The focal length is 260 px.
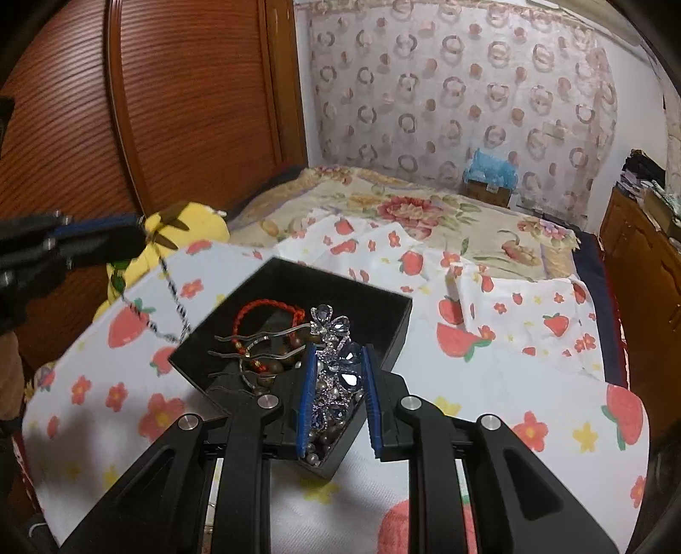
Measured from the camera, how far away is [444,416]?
71 millimetres

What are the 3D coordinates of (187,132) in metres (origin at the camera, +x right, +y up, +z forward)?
(-0.544, 0.557, 0.703)

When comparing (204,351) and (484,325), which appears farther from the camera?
(484,325)

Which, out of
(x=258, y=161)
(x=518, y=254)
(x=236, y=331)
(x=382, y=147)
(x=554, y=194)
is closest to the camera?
(x=236, y=331)

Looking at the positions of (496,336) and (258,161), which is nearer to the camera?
(496,336)

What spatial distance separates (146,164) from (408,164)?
1.740 m

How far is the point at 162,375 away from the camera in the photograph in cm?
20.3

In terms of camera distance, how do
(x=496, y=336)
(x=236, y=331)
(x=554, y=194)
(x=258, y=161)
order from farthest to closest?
(x=554, y=194), (x=258, y=161), (x=496, y=336), (x=236, y=331)

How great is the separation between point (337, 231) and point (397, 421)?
2.653 ft

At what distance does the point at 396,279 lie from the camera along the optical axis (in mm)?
676

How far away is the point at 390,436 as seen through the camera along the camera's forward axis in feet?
0.224

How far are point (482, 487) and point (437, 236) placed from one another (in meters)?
0.902

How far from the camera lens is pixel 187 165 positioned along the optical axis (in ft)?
2.508

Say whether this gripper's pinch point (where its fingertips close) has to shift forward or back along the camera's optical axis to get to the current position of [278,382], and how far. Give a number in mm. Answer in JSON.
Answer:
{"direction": "back", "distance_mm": 37}

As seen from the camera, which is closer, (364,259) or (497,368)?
(497,368)

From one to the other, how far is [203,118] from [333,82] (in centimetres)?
137.3

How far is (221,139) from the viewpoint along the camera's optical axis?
85.0 centimetres

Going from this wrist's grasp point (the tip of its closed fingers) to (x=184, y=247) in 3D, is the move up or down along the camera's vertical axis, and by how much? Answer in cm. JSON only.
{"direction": "up", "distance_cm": 10.2}

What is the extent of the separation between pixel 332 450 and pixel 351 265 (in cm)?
54.7

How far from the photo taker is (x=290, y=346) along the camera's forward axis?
205 mm

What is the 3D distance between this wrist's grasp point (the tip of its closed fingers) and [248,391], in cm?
10.5

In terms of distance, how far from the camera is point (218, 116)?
785 millimetres

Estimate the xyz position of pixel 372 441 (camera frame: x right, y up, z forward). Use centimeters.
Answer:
(1.0, -4.7, 6.9)

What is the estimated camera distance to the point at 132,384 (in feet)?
0.632

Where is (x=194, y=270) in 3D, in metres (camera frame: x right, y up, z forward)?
(-0.201, 0.023, 0.325)

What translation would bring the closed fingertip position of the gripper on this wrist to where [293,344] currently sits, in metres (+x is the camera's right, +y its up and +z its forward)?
(-0.037, -0.009, 0.072)

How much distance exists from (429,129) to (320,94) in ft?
3.038
